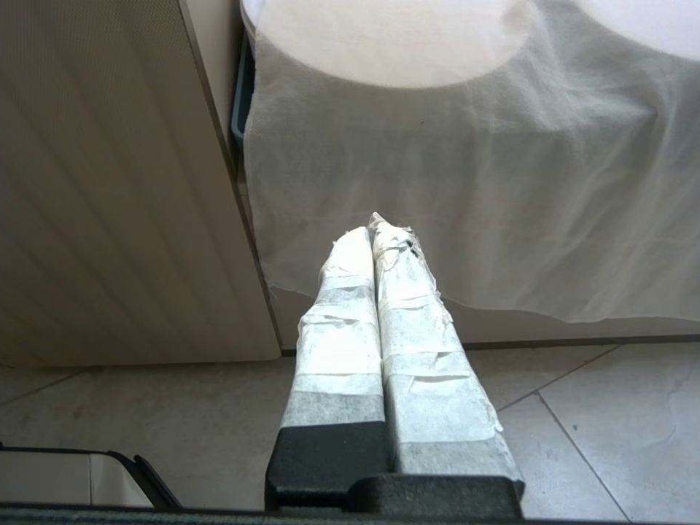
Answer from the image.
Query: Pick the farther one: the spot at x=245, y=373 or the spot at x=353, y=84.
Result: The spot at x=245, y=373.
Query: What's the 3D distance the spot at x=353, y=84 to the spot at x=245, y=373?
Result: 20.9 inches.
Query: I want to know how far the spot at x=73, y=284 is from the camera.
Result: 19.3 inches.
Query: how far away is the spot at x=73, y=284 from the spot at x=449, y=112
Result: 16.4 inches.
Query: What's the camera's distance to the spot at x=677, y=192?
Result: 17.2 inches.
